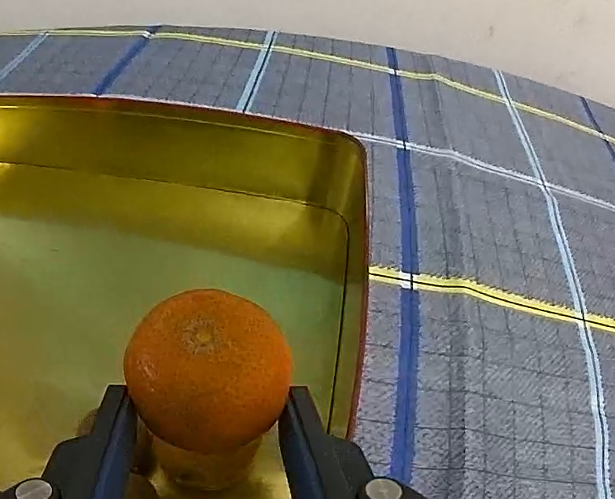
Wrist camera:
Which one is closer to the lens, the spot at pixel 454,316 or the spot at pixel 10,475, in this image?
The spot at pixel 10,475
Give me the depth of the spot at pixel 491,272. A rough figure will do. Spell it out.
Nine inches
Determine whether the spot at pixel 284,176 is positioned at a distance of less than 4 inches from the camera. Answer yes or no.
No
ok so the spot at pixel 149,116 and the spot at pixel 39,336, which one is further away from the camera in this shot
The spot at pixel 149,116
